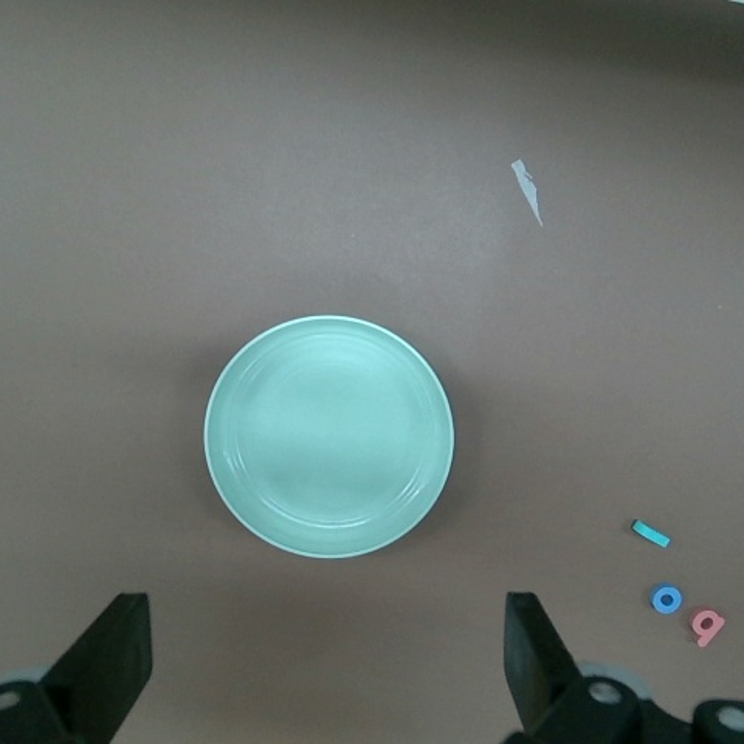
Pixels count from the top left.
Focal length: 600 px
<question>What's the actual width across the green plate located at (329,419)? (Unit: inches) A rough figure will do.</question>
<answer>approximately 8 inches</answer>
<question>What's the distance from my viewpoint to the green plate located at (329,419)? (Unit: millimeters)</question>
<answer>approximately 497 millimeters</answer>
